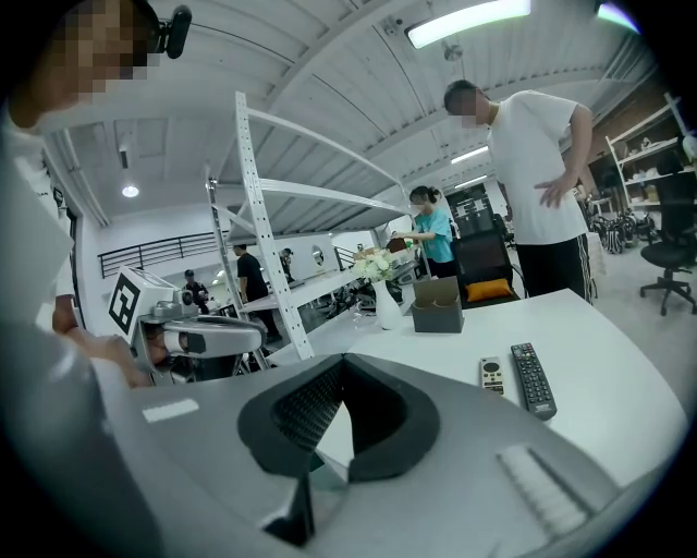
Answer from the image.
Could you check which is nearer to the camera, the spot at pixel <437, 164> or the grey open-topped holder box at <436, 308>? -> grey open-topped holder box at <436, 308>
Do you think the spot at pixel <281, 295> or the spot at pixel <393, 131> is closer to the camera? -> spot at pixel <281, 295>
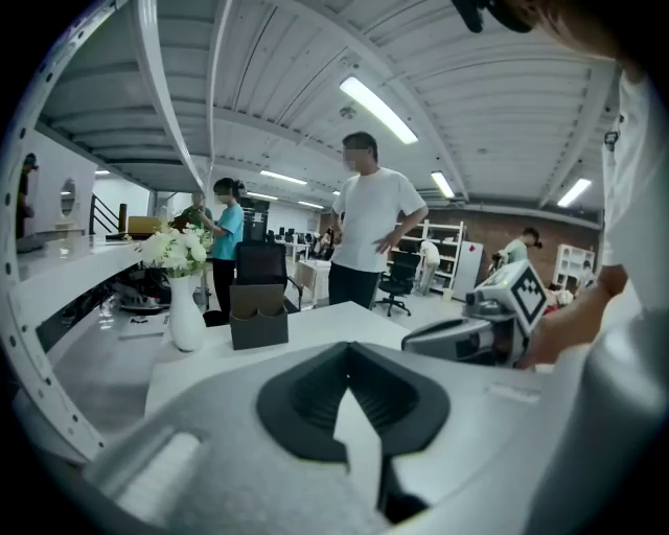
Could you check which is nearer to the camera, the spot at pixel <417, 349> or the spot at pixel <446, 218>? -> spot at pixel <417, 349>
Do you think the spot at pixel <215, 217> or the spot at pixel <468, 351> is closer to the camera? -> spot at pixel <468, 351>
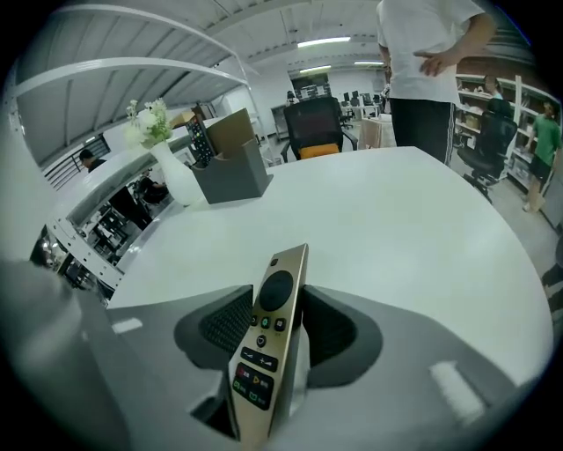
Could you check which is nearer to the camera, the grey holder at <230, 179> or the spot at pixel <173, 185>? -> grey holder at <230, 179>
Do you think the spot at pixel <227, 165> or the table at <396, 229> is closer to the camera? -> table at <396, 229>
